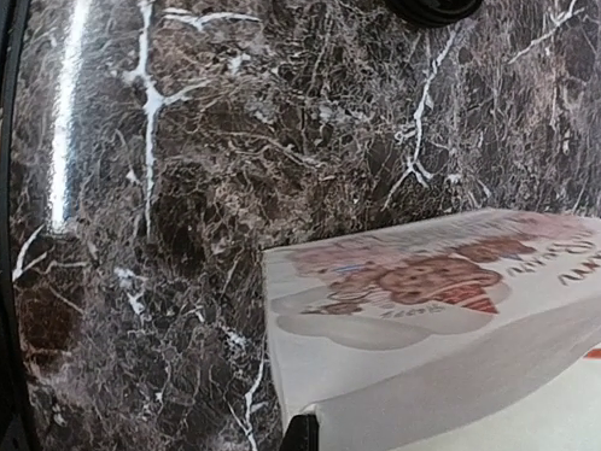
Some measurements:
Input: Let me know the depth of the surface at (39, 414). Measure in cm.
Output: Maybe 31.7 cm.
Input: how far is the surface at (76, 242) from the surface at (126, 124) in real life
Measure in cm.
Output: 10.0 cm or so.
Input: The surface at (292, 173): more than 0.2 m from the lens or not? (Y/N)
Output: Y
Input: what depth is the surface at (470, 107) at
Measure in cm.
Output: That's 34.9 cm.
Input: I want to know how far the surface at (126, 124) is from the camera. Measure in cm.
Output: I'd estimate 28.1 cm.
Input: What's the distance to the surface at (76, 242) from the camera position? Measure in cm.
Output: It's roughly 29.2 cm from the lens.
